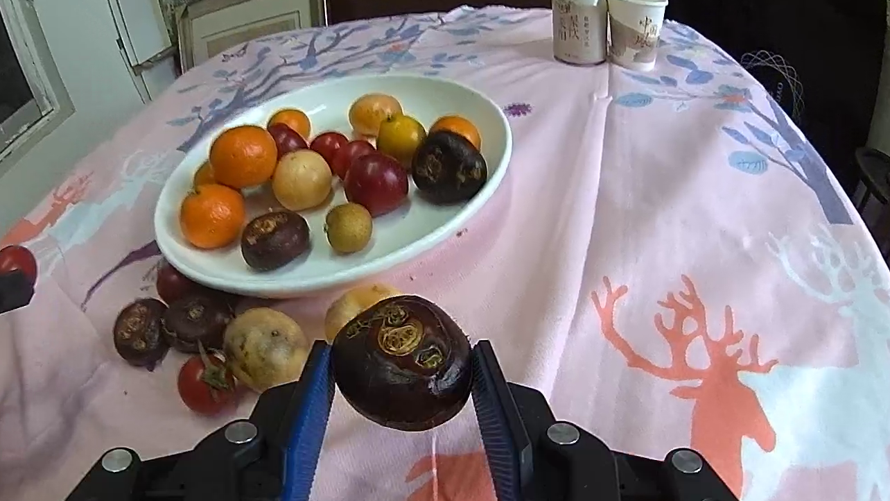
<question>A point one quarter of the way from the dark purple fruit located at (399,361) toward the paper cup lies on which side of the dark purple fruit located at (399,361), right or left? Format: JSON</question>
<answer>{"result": "right"}</answer>
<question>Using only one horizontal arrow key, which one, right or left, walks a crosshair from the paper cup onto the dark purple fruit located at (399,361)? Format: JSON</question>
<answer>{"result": "left"}</answer>
